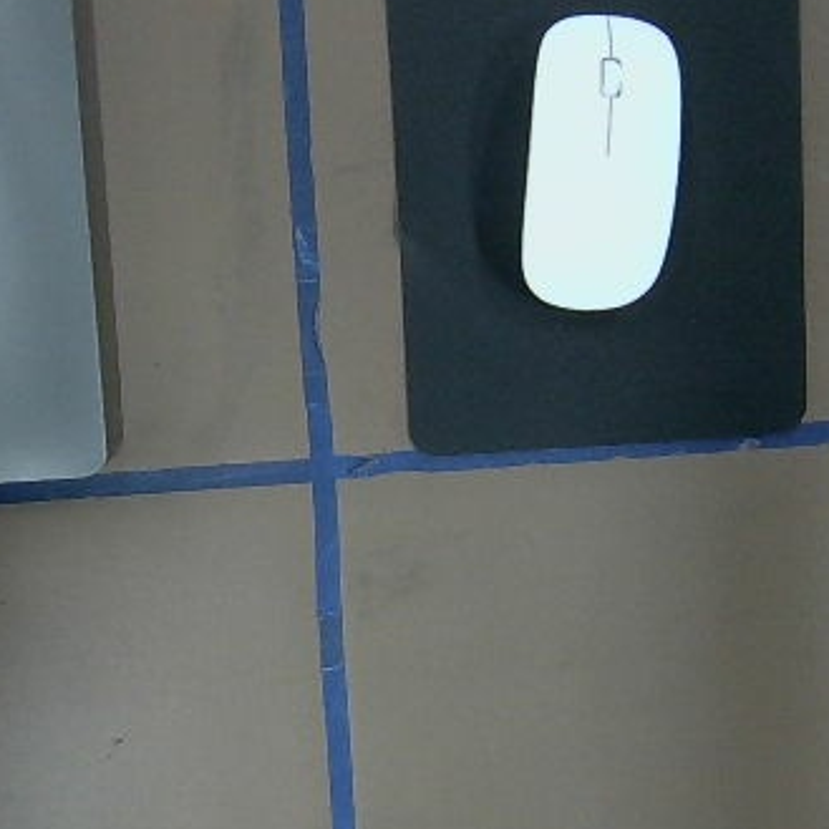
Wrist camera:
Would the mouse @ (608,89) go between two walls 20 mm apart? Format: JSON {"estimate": false}
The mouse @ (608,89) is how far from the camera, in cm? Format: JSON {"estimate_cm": 44.3}
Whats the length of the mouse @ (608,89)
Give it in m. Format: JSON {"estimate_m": 0.111}
